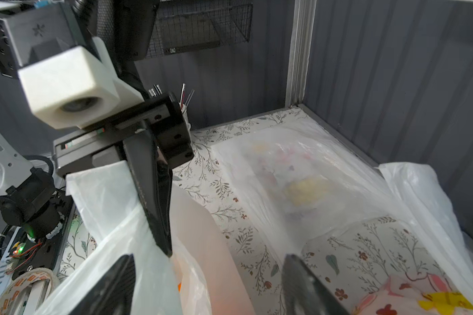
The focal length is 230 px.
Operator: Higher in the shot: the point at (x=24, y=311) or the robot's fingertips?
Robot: the robot's fingertips
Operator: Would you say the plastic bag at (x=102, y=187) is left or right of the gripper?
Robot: left
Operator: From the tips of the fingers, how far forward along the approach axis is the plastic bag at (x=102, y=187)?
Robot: 2 inches
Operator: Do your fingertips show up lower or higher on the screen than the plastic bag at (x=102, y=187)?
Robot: lower
